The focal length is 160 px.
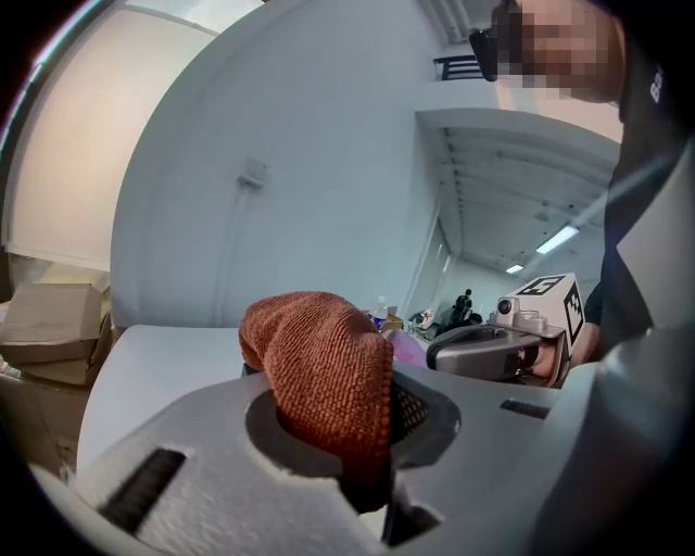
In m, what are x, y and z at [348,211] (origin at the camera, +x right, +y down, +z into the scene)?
(-0.001, -0.339, 0.790)

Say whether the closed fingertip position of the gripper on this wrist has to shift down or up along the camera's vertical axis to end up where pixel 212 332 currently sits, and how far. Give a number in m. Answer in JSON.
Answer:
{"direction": "down", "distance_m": 0.105}

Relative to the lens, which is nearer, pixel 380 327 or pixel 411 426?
pixel 411 426

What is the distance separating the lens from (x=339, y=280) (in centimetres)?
91.3

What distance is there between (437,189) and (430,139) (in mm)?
681

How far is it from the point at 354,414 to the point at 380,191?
107.5cm

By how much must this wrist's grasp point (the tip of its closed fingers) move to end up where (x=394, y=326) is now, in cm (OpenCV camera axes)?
(19.3, 15.4, 56.7)

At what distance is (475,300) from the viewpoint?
155.35 inches

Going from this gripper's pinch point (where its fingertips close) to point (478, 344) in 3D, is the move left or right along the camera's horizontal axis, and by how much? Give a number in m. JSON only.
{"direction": "right", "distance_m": 0.101}

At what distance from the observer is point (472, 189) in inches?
73.14

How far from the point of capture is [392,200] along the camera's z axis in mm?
1065

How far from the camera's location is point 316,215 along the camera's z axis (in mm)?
664

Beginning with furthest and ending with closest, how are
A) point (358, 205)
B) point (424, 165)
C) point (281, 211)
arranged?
point (424, 165)
point (358, 205)
point (281, 211)

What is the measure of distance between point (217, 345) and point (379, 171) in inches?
43.39

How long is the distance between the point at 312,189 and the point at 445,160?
1785 mm

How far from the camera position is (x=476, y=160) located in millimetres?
1321

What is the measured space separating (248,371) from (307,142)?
0.73m

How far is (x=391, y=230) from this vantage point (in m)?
1.18

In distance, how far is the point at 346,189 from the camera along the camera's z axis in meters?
0.74

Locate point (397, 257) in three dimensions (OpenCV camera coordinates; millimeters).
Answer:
(445, -183, 1422)

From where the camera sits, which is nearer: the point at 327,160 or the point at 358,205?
the point at 327,160

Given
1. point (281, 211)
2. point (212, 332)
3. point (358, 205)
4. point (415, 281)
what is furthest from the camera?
point (415, 281)

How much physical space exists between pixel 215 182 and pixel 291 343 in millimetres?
545

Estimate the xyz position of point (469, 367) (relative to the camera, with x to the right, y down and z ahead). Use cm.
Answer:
(9.7, 7.2, 10.4)

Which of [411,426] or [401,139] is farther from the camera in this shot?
[401,139]

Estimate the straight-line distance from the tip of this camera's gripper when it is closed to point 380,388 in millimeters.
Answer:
43

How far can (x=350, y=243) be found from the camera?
88.5 cm
